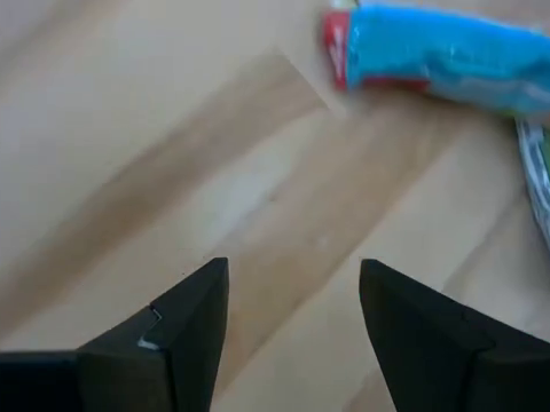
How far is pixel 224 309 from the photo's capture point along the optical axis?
0.317ft

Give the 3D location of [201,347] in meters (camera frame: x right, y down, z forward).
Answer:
(-0.015, 0.029, 0.075)

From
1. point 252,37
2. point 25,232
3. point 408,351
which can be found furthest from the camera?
point 252,37

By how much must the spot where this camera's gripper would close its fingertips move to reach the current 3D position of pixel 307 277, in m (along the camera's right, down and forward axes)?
(0.007, 0.009, 0.042)

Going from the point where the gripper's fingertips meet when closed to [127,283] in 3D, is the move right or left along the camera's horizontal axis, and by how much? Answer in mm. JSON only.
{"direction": "left", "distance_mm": 59}

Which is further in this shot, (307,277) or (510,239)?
(510,239)

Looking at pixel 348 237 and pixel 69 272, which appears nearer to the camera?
pixel 69 272

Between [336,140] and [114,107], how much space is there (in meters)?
0.088

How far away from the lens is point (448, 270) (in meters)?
0.171

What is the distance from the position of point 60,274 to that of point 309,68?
0.124m

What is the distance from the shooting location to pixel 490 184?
0.593ft

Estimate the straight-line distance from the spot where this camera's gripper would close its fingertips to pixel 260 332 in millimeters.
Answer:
47

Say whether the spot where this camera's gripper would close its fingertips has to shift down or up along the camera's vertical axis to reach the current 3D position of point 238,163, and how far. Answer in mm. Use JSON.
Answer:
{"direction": "up", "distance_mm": 37}

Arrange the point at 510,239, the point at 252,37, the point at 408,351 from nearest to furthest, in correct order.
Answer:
the point at 408,351
the point at 252,37
the point at 510,239

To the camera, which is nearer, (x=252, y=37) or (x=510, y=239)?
(x=252, y=37)

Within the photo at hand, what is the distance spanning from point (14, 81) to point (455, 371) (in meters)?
0.151

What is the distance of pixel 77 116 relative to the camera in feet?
0.421

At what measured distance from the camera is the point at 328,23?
15.3cm

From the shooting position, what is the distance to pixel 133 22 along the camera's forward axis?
135 millimetres

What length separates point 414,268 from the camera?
0.166 meters

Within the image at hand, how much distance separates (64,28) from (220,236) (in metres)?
0.093

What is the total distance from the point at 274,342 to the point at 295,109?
9.4 centimetres

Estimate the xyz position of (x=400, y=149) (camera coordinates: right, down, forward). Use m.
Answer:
(0.055, -0.025, 0.167)

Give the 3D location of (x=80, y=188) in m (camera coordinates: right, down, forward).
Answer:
(-0.069, -0.006, 0.128)

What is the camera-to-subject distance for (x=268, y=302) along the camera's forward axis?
14.6 centimetres

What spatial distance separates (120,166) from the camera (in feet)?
0.433
